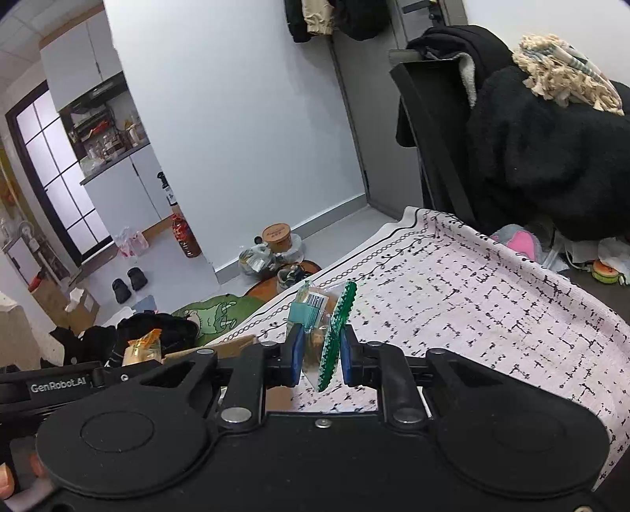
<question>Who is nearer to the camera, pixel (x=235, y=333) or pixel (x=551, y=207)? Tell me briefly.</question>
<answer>I'd say pixel (x=551, y=207).</answer>
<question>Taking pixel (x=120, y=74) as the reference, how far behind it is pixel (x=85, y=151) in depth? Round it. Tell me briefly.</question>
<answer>That's about 0.3 meters.</answer>
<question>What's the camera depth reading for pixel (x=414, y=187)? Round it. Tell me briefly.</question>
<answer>That's 1.2 meters.</answer>
